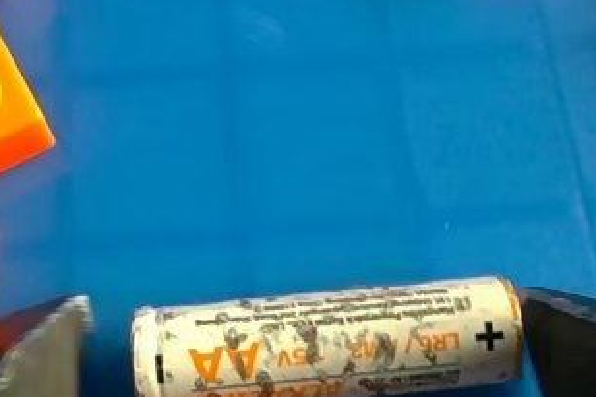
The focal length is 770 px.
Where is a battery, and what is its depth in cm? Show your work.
Position in the image: (248, 353)
Endpoints: (135, 365), (522, 329)
Size in pixels = √((522 - 135)² + (365 - 329)²) = 389 px
Real size ≈ 4.9 cm
Distance from the camera = focal length · real size / size in pixels = 770 · 4.9 / 389 = 9.7 cm
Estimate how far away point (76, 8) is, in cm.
12.2
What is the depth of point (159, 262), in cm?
10.9
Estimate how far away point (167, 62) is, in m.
0.12
